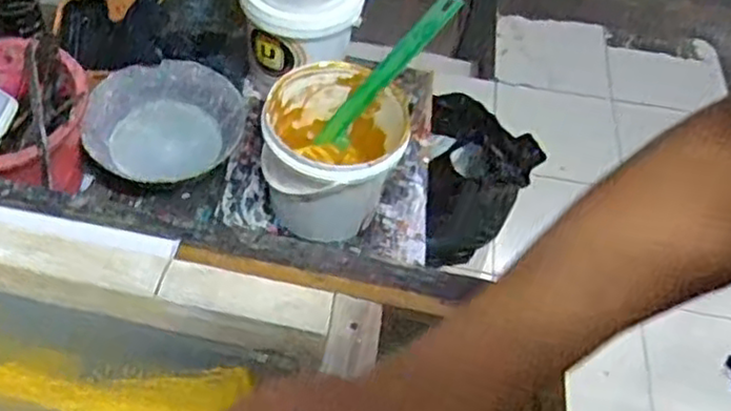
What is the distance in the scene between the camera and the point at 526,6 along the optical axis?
2610 millimetres

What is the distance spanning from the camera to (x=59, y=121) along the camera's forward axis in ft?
1.924

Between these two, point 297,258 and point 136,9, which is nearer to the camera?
point 297,258

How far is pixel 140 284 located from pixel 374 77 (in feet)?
0.995

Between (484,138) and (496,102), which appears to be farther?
(496,102)

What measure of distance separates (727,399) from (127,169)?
50.86 inches

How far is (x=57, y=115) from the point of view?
59.0 cm

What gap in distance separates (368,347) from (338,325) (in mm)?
22

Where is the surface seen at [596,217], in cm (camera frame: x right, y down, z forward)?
(11.1, 0.5, 38.0)

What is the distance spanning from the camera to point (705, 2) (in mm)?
2325

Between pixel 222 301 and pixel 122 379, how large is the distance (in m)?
0.079

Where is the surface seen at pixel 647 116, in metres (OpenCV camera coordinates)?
(0.738, -0.242, 2.069)

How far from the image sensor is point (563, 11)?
2.446 meters

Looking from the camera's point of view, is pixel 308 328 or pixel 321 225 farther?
pixel 321 225

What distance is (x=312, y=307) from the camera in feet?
1.471

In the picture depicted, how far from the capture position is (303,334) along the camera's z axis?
0.444 metres

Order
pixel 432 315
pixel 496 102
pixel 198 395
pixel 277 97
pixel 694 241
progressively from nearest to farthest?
pixel 694 241 < pixel 198 395 < pixel 432 315 < pixel 277 97 < pixel 496 102

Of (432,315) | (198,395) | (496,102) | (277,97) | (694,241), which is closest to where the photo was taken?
(694,241)

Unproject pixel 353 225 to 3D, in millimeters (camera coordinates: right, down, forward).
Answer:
(-13, 19, 709)

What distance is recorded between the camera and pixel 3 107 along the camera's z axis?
0.626 meters

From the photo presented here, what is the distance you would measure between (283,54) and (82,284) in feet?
1.227

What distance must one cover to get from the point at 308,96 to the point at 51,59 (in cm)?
23.9

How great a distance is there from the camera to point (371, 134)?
713 millimetres
